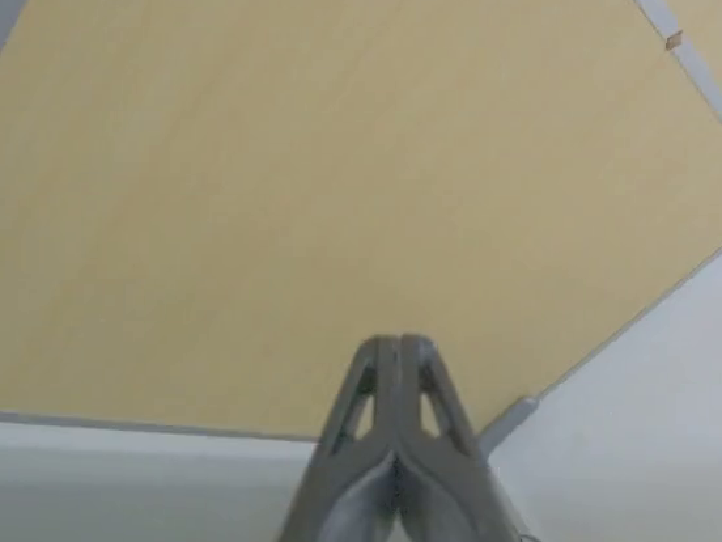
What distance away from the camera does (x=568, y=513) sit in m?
1.158

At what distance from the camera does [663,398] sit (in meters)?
1.077

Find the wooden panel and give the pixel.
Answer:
(259, 162)

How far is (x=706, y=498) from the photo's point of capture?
3.243ft

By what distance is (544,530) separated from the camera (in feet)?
3.860

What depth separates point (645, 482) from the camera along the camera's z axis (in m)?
1.067
